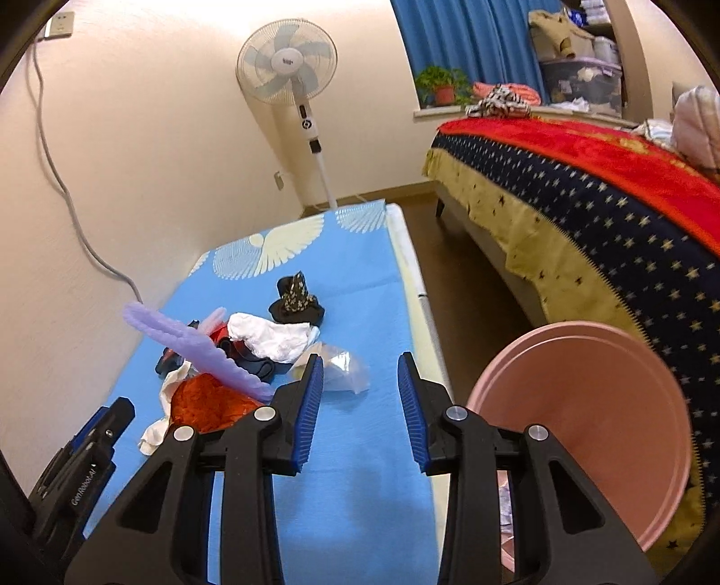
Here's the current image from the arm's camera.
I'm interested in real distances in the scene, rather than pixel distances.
How far is the point at column 257, row 280 to the point at column 297, row 398? Roughly is fine.
Just about 39 cm.

How far is the point at column 487, row 387 to the point at column 574, row 247? Roughly is fine.
Just about 25 cm.

How far is the point at column 308, row 211 to the point at column 452, row 197? Roughly is fine.
Just about 91 cm.

The point at column 257, row 280 or the point at column 297, row 398, which one's closer?
Going with the point at column 297, row 398.

Find the distance between the point at column 574, row 247 and the camera. Roughly is fine.
Roughly 29 cm from the viewpoint.

The point at column 307, row 204 vs the point at column 487, row 387, which is nearer the lens?
Going with the point at column 487, row 387.

Of the point at column 452, row 197 and the point at column 308, row 211, which one is farther from the camera?
The point at column 308, row 211 is further.

